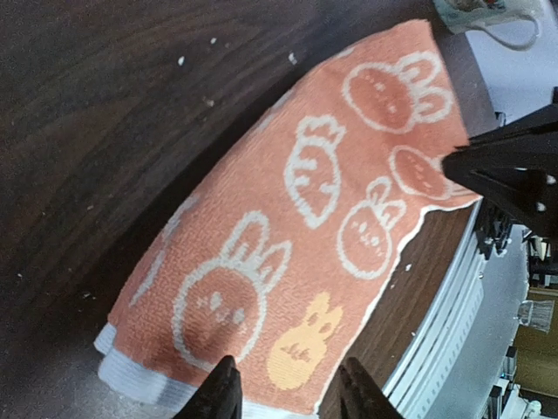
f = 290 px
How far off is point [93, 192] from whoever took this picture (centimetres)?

around 10.1 cm

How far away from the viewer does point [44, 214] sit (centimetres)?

around 8.9 cm

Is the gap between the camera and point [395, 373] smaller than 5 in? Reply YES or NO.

NO

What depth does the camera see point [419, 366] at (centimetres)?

around 25.1 cm

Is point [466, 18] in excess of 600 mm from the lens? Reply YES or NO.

NO

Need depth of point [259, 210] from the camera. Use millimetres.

around 126 mm

